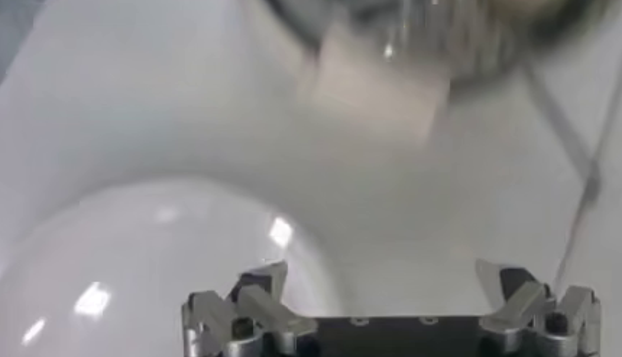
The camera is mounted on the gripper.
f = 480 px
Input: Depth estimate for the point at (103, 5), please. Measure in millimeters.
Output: Its depth is about 458 mm.
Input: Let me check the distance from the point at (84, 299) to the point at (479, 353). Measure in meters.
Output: Looks like 0.390 m.
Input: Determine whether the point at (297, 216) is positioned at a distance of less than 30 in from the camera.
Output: yes
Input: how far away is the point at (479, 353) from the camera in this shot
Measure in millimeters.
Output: Close to 144 mm.
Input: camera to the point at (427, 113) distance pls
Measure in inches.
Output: Maybe 11.6 in.
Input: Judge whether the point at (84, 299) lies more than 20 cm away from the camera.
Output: yes
